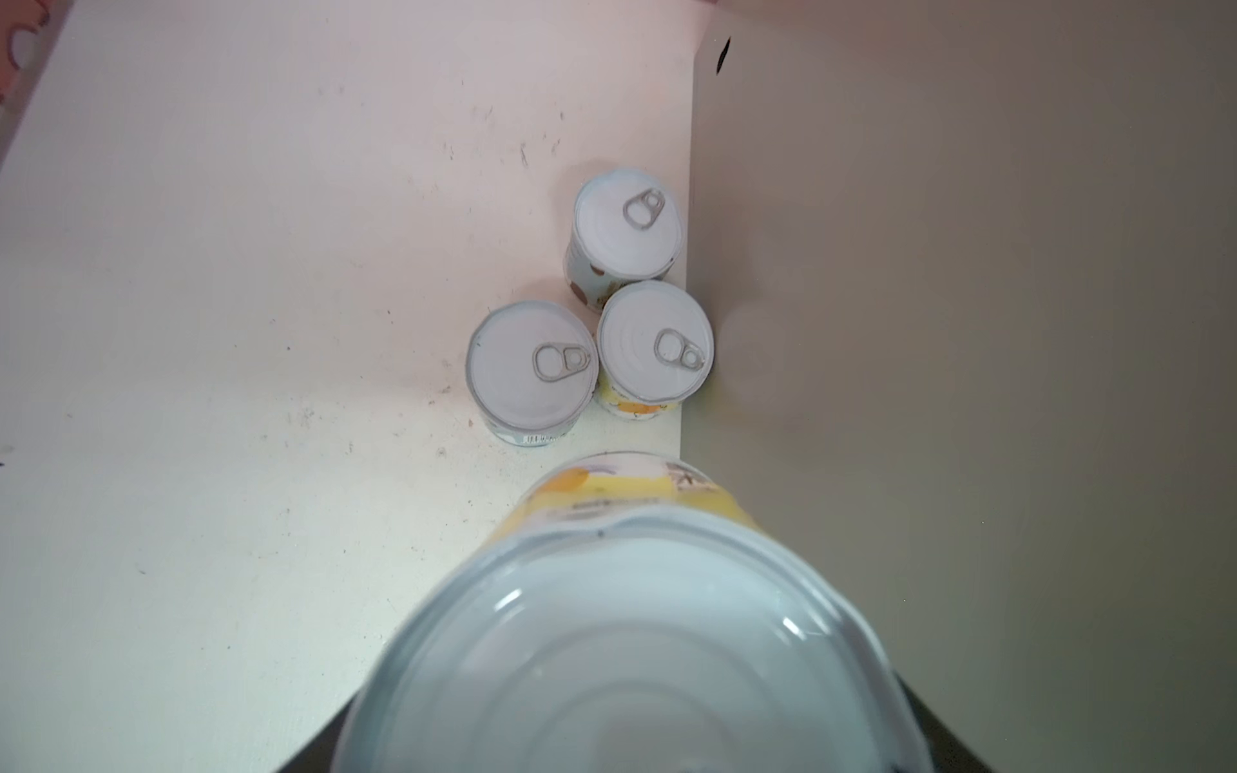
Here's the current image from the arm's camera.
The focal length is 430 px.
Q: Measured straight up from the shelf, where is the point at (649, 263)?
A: approximately 2 in
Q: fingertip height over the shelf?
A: approximately 8 in
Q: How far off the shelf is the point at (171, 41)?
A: approximately 0 in
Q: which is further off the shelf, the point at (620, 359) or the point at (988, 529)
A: the point at (988, 529)
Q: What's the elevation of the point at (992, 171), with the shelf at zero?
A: approximately 9 in
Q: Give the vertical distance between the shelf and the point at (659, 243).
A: approximately 2 in
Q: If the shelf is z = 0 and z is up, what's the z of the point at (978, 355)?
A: approximately 9 in
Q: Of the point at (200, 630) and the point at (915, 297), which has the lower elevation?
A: the point at (200, 630)
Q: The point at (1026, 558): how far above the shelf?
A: approximately 9 in
